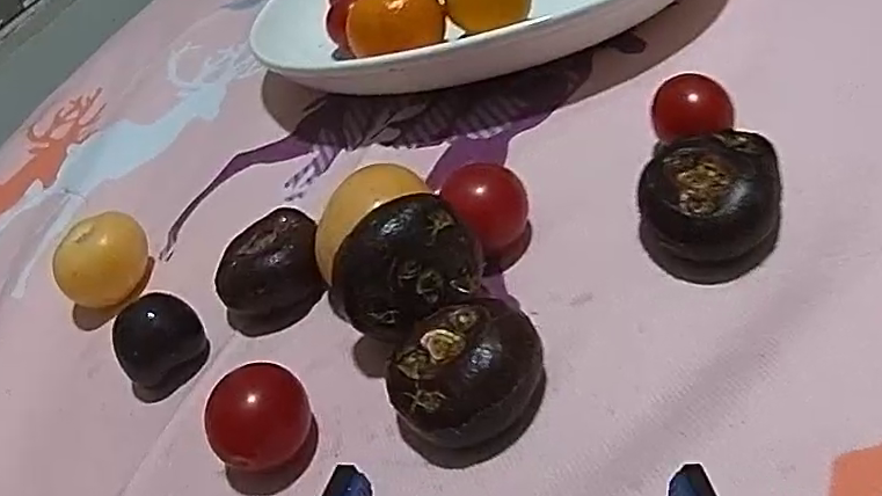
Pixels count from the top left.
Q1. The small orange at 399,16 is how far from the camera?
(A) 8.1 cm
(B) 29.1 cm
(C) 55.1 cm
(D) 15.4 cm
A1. B

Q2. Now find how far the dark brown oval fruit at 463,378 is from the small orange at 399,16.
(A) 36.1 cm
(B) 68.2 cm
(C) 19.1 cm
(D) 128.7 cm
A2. C

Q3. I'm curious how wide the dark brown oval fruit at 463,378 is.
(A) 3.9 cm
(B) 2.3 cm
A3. A

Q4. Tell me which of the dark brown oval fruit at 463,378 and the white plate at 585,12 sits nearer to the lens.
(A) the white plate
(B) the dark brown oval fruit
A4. B

